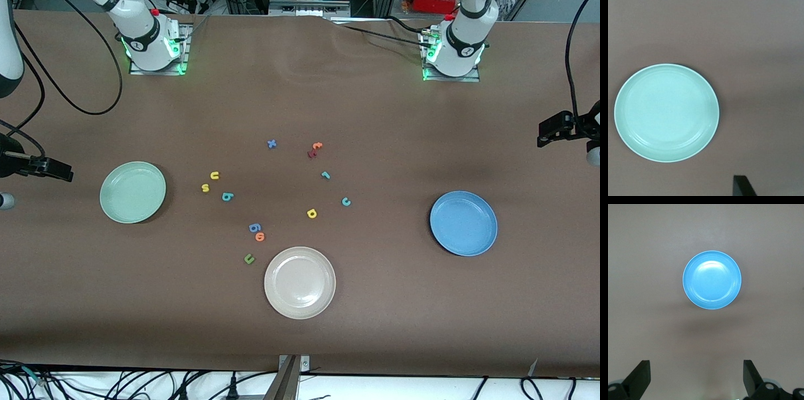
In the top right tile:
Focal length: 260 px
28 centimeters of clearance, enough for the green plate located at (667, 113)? yes
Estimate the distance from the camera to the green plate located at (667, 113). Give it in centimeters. 50.8 centimeters
